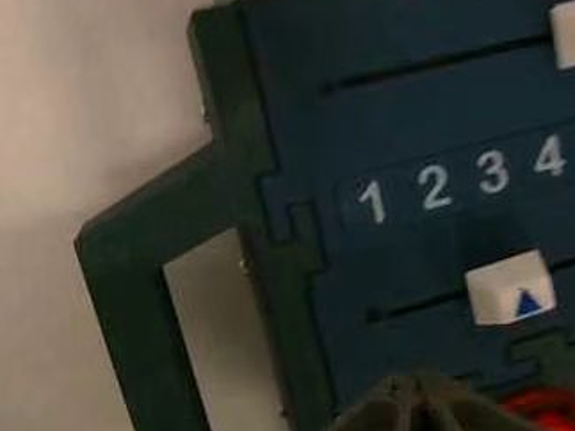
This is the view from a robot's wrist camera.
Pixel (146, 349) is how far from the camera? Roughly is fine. 18 centimeters
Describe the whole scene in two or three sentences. A dark blue panel with a dark green frame and handle lies tilted on a pale surface. The panel has white numbers printed on it and slots with white sliding knobs, one of which is marked with a blue triangle. Something bright red and a dark, blurry object show at the bottom edge.
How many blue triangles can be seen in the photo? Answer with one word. One
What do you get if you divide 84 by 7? 12
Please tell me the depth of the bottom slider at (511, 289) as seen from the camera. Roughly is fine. 17 centimeters
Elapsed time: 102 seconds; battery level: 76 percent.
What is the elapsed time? 102 seconds
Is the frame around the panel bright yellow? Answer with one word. No
